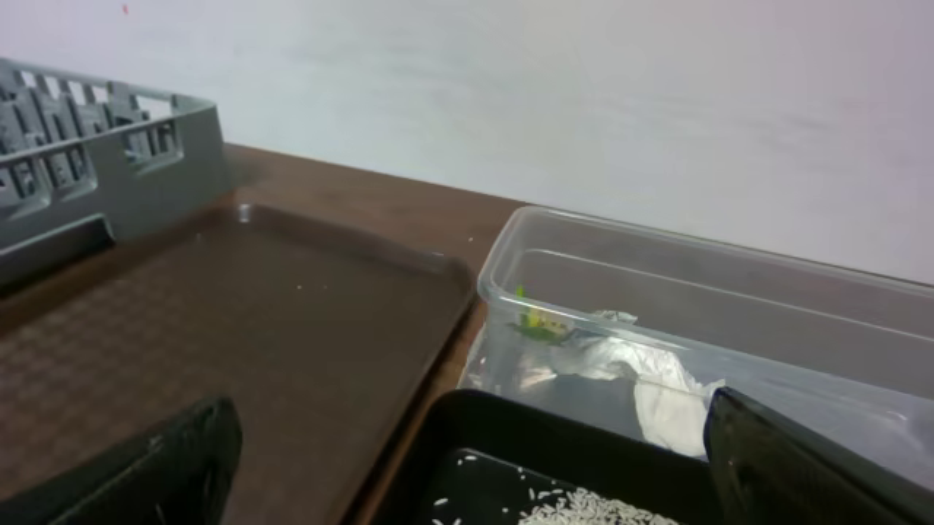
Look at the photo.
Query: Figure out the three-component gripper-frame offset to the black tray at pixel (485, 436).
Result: Estimate: 12 mm to the right, 139 mm down and 139 mm forward.
